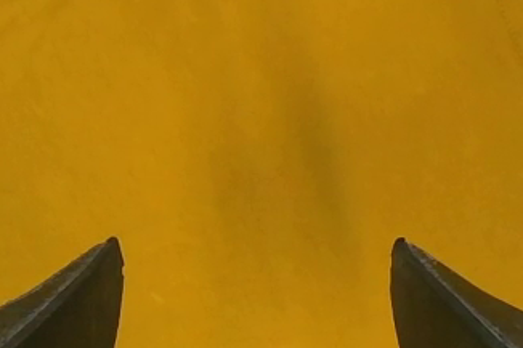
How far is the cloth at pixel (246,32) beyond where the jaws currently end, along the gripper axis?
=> 0.100 m
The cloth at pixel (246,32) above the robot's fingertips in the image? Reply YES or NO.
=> YES
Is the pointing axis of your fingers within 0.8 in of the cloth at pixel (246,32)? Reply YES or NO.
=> YES
